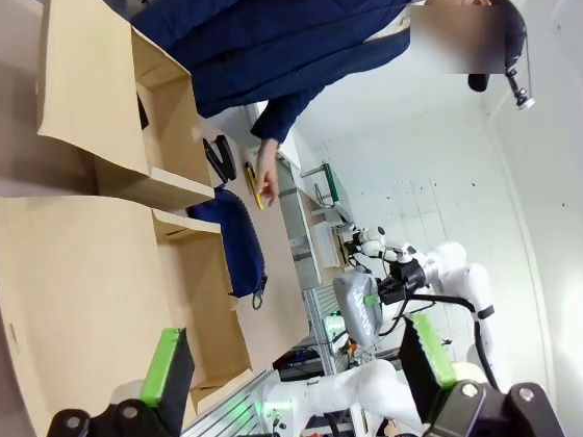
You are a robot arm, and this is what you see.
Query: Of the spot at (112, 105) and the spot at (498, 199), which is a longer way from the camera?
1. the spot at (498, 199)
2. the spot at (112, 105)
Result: 1. the spot at (498, 199)
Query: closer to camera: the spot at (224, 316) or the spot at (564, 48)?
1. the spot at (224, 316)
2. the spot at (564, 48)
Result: 1. the spot at (224, 316)
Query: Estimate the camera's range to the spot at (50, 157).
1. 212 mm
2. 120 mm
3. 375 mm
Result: 3. 375 mm
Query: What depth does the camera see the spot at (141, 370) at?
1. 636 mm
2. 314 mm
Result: 2. 314 mm
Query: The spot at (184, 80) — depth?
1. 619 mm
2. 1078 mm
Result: 1. 619 mm
